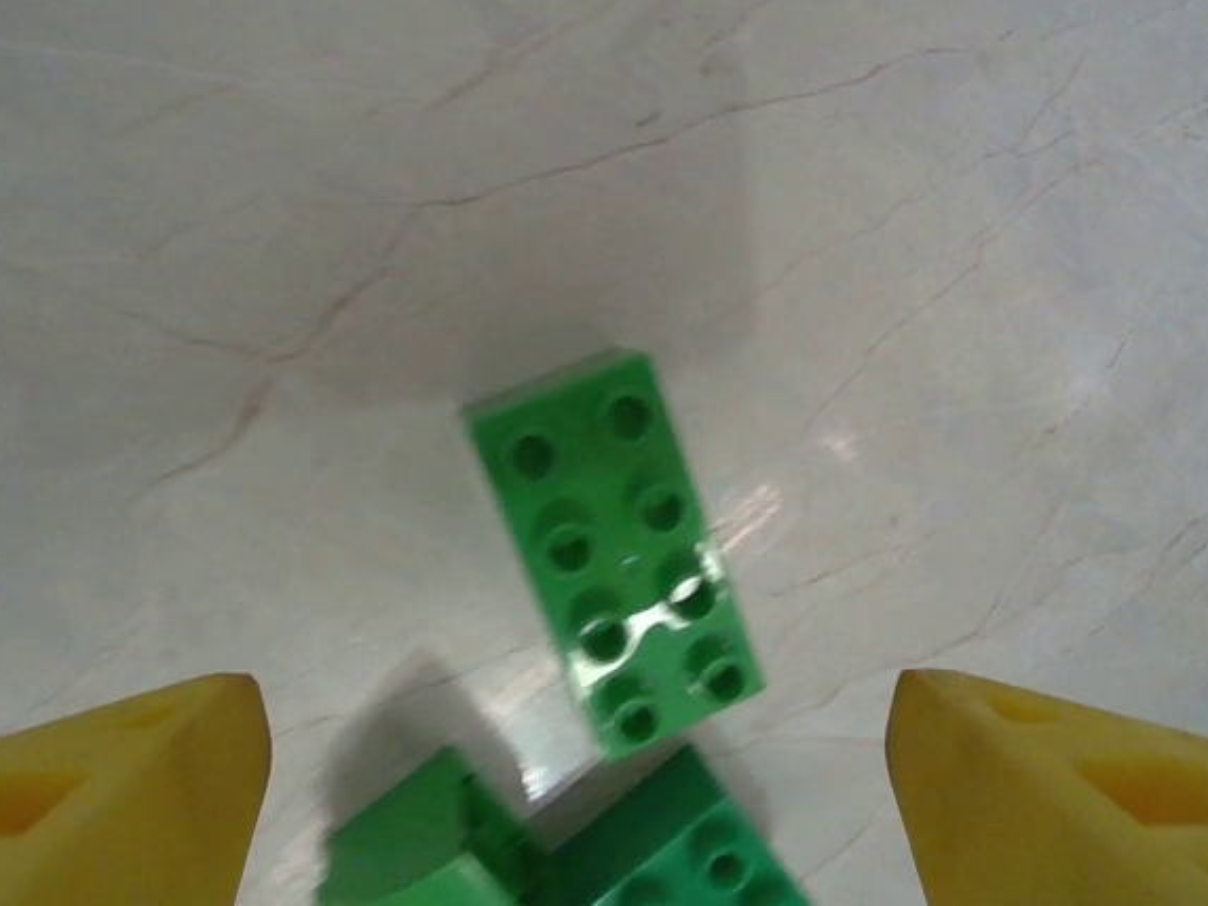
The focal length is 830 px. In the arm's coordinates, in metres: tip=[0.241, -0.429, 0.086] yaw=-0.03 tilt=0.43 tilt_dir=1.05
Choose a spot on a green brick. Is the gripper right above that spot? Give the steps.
Green brick: pixel (438, 841)
Going straight down, the gripper lands at: (502, 570)
Error right in the image ≈ -0.014 m
Error up in the image ≈ -0.037 m
Image right, in the arm's axes = (cos(yaw), sin(yaw)) = (cos(-0.03), sin(-0.03)) = (1.000, -0.030)
Image up, in the arm's axes = (-sin(yaw), cos(yaw)) = (0.030, 1.000)
Move = error right × image right + error up × image up = -0.014 × (1.000, -0.030) + (-0.037) × (0.030, 1.000) = (-0.015, -0.037) m
New position = tip + move = (0.241, -0.429) + (-0.015, -0.037) = (0.226, -0.466) m
Length of the move = √((-0.015)² + (-0.037)²) = 0.040 m
Lined up (within 0.02 m)? 0.040 ≥ 0.02, so no
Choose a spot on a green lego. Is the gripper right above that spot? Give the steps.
Green lego: pixel (577, 450)
Going straight down, the gripper lands at: (502, 570)
Error right in the image ≈ 0.009 m
Error up in the image ≈ 0.025 m
Image right, in the arm's axes = (cos(yaw), sin(yaw)) = (cos(-0.03), sin(-0.03)) = (1.000, -0.030)
Image up, in the arm's axes = (-sin(yaw), cos(yaw)) = (0.030, 1.000)
Move = error right × image right + error up × image up = 0.009 × (1.000, -0.030) + 0.025 × (0.030, 1.000) = (0.010, 0.025) m
New position = tip + move = (0.241, -0.429) + (0.010, 0.025) = (0.251, -0.404) m
Length of the move = √(0.010² + 0.025²) = 0.027 m
Lined up (within 0.02 m)? 0.027 ≥ 0.02, so no
